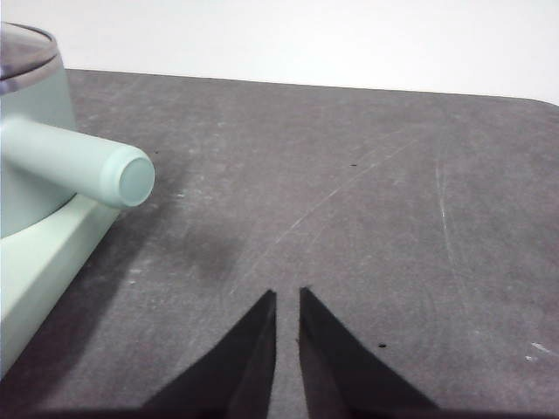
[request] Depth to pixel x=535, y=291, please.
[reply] It's about 29.5 cm away.
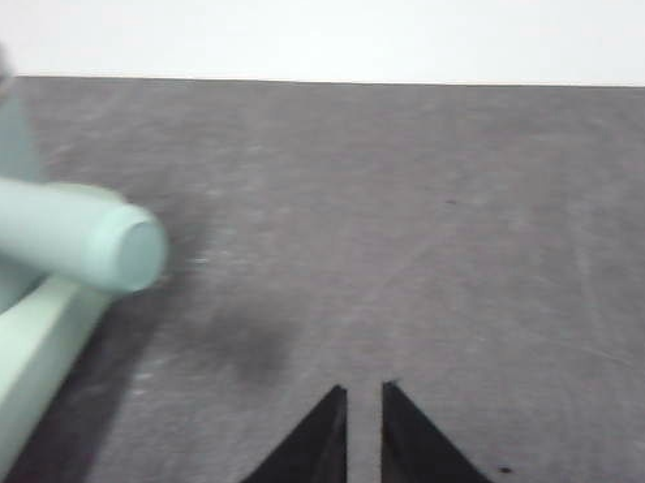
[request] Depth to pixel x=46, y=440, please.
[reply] It's about 27.1 cm away.
